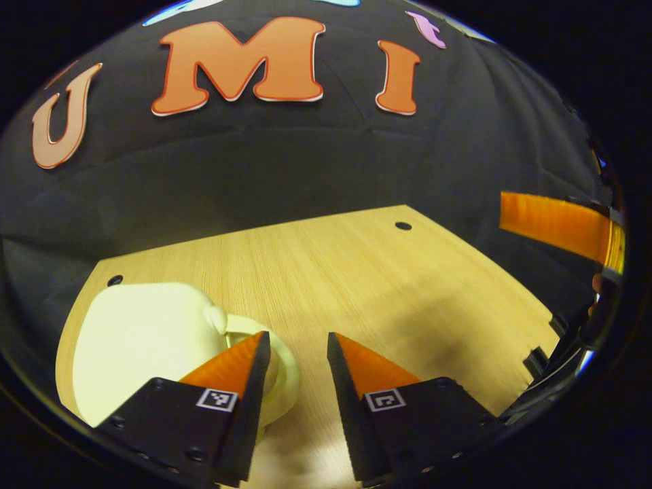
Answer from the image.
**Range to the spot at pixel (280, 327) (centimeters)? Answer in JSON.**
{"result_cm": 35.9}

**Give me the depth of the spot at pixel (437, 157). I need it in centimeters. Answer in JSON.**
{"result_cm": 65.2}

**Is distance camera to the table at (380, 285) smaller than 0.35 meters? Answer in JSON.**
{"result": false}

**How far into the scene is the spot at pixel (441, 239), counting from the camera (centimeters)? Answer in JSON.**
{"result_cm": 62.6}

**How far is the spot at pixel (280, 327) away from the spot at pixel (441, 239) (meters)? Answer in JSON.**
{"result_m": 0.555}

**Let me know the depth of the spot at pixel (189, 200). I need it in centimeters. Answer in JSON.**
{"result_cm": 46.2}

